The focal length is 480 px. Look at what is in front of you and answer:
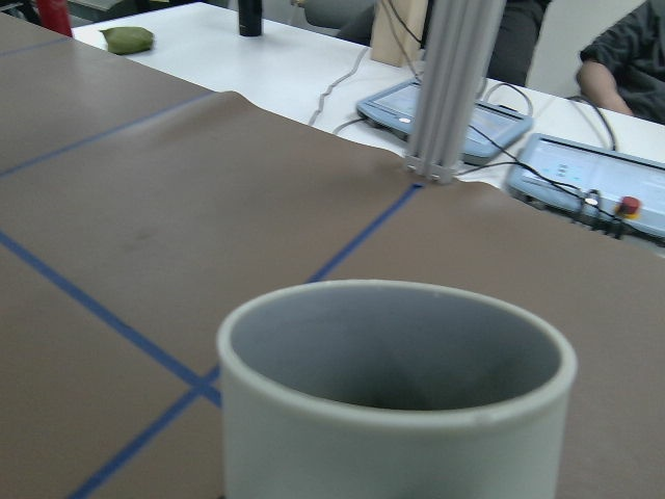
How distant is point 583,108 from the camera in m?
1.08

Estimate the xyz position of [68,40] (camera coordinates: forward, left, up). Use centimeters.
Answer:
(93.3, 51.8, 40.5)

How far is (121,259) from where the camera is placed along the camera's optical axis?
18.10 inches

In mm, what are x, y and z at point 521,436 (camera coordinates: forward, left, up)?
(104, -41, -41)

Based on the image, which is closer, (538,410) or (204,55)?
(538,410)

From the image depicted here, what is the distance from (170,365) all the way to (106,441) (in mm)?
68

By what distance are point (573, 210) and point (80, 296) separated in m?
0.66

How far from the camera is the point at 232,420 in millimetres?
110

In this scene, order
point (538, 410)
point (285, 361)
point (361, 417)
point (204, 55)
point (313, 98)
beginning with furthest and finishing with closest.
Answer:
point (204, 55) > point (313, 98) > point (285, 361) > point (538, 410) > point (361, 417)

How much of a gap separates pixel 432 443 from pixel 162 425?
0.29m

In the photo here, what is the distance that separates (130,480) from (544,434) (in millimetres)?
277

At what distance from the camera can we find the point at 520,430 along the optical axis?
0.10 meters

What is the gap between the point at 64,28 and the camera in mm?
1057

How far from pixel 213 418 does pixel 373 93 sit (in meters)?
0.90

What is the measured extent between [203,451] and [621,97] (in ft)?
5.17

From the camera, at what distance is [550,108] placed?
1070mm

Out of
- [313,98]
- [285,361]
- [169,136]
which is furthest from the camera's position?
[313,98]

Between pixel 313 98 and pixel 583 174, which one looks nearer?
pixel 583 174

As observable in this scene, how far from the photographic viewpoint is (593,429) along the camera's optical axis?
13.71 inches

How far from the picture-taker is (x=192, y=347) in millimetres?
384

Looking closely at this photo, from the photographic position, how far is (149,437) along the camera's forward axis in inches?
12.79

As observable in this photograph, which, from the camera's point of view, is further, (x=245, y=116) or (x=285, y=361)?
(x=245, y=116)

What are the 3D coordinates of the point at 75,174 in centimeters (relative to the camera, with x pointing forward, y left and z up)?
(56.8, 30.6, 8.7)
